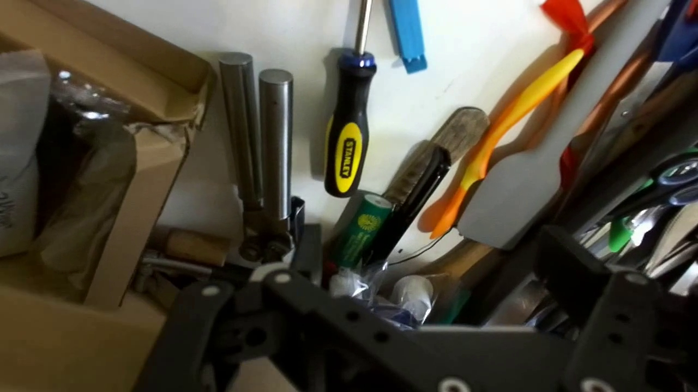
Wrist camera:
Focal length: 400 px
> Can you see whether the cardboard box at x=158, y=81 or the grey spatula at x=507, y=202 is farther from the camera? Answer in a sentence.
Of the pair the cardboard box at x=158, y=81 and the grey spatula at x=507, y=202, the one farther out is the grey spatula.
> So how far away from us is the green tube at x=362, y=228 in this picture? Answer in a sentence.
The distance from the camera to the green tube at x=362, y=228 is 29.6 cm.
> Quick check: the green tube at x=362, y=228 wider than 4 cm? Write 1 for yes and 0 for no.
0
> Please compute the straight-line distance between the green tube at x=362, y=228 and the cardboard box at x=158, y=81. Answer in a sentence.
The straight-line distance between the green tube at x=362, y=228 and the cardboard box at x=158, y=81 is 16.3 cm.
